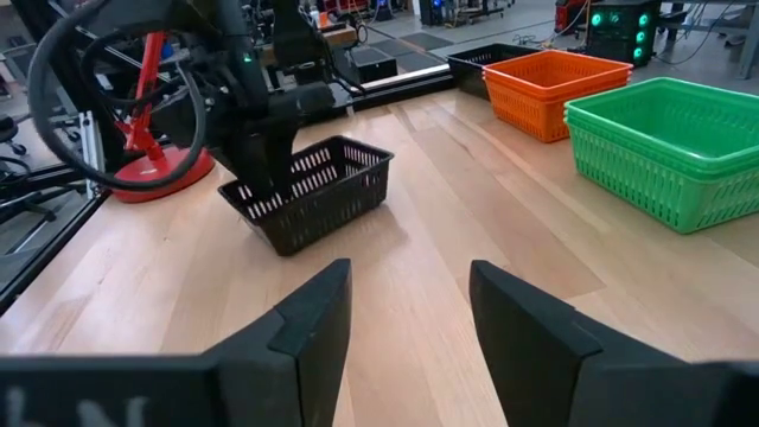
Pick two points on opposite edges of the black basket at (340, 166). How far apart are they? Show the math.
Actual size ≈ 14.4 cm
Edges: (249, 223), (390, 160)
Size in pixels = √((390 − 249)² + (223 − 160)²) = 154 px
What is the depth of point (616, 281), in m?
0.262
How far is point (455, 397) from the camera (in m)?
0.213
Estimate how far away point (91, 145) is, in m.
0.613
